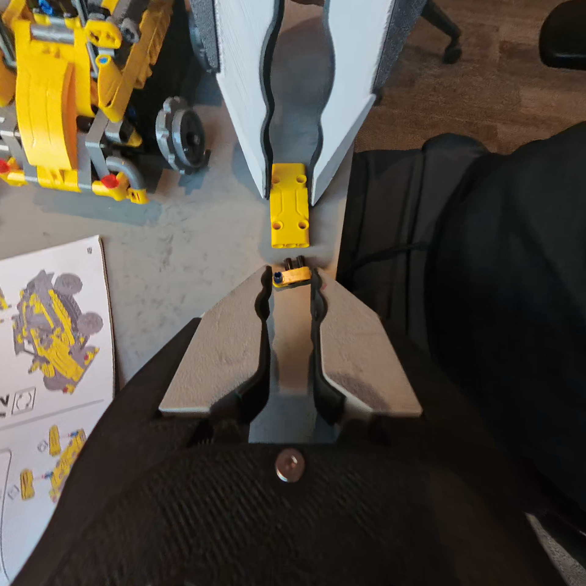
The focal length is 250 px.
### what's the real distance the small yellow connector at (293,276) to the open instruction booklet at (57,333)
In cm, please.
15 cm.

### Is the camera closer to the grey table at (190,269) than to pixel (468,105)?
Yes.

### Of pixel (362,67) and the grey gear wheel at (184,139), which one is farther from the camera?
The grey gear wheel at (184,139).

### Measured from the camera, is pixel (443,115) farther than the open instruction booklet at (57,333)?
Yes.

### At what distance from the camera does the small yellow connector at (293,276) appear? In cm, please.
15 cm.

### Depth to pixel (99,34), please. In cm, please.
11 cm.

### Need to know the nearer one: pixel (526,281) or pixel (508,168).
Pixel (526,281).

